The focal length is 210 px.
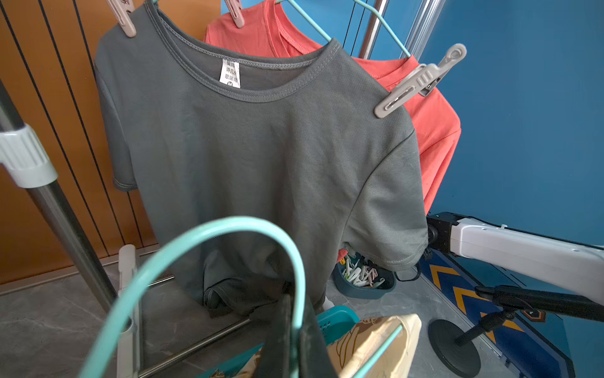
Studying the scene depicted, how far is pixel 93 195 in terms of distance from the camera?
1.448 feet

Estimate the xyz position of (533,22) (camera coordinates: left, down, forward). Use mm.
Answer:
(-527, -338, 466)

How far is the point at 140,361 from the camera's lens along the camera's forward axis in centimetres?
37.2

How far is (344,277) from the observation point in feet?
1.829

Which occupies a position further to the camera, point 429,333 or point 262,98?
point 429,333

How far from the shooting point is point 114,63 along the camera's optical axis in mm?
263

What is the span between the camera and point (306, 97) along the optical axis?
8.73 inches

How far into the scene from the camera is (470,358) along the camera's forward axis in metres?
0.505

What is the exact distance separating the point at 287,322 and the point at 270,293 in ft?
1.481

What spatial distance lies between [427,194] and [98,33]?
554 millimetres

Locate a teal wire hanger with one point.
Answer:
(229, 225)

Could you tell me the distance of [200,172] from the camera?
1.064 ft

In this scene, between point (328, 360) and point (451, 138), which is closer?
point (328, 360)

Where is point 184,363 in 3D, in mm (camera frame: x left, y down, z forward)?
(210, 316, 401)

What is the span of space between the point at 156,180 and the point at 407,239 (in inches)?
14.54

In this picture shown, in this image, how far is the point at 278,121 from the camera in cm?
24.6

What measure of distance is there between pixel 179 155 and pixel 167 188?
6.4 centimetres
